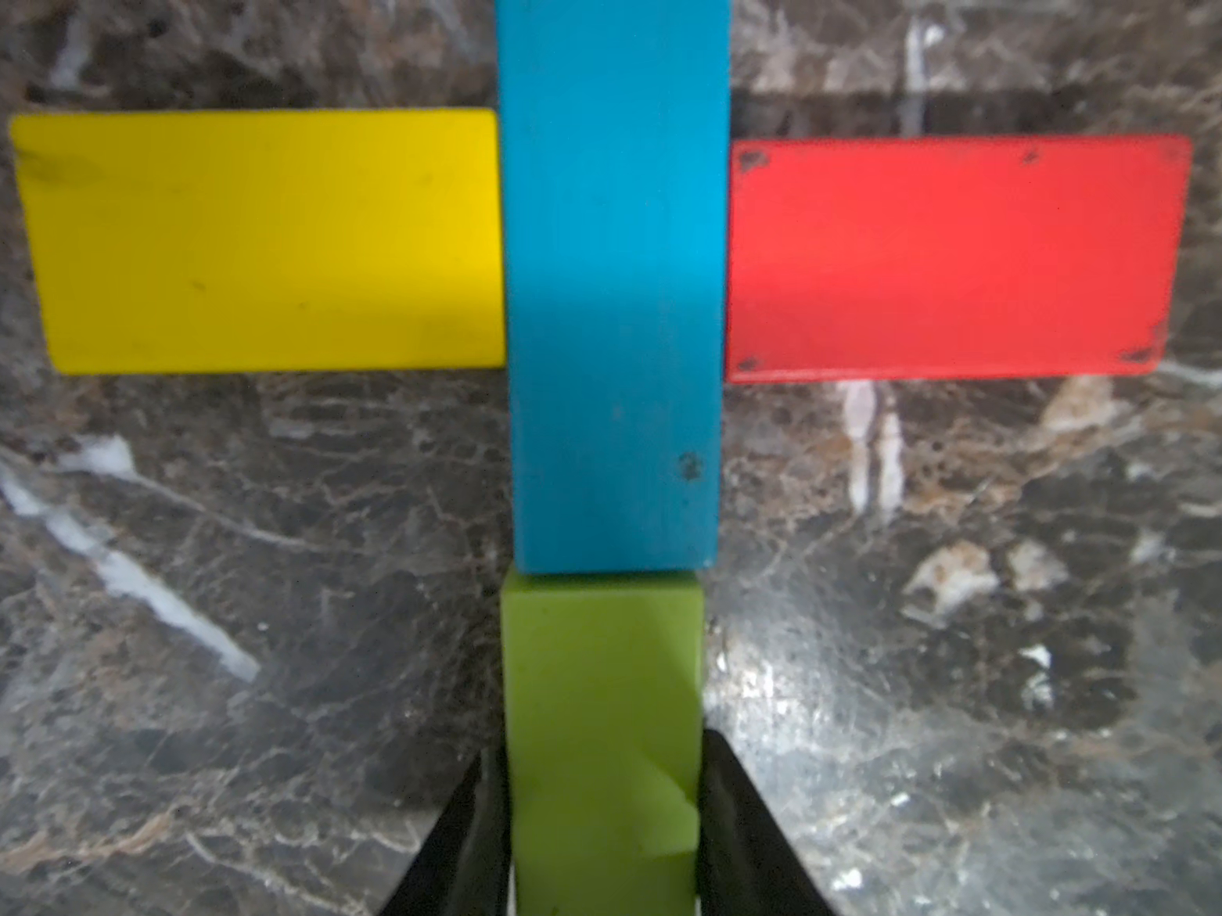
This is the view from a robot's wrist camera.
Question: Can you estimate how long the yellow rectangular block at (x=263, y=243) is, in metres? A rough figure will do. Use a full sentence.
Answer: The estimated length of the yellow rectangular block at (x=263, y=243) is 0.06 m.

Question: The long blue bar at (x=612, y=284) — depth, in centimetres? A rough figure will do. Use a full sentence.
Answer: The z-distance from the camera to the long blue bar at (x=612, y=284) is 7 cm.

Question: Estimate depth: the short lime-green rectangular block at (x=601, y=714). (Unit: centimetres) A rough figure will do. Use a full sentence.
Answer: The distance between the lens and the short lime-green rectangular block at (x=601, y=714) is 8 cm.

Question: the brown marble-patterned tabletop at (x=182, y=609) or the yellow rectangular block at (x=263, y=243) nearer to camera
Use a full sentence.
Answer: Between the yellow rectangular block at (x=263, y=243) and the brown marble-patterned tabletop at (x=182, y=609), the nearer to the camera turns out to be the yellow rectangular block.

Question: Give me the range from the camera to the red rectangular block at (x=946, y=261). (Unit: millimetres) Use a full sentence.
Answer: In this image, the depth of the red rectangular block at (x=946, y=261) is roughly 69 mm.

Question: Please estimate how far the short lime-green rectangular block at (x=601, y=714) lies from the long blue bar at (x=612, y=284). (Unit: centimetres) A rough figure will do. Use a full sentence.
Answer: Measured in 3D, the distance from the short lime-green rectangular block at (x=601, y=714) to the long blue bar at (x=612, y=284) is 6 cm.

